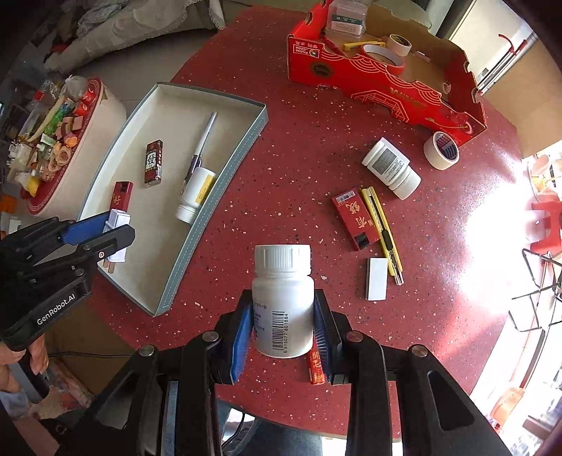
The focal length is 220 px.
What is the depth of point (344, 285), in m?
0.25
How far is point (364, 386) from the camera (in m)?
0.05
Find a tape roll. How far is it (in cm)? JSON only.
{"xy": [438, 149], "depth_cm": 22.7}
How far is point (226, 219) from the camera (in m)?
0.26
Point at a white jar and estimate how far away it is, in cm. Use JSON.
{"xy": [281, 285], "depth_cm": 10.0}
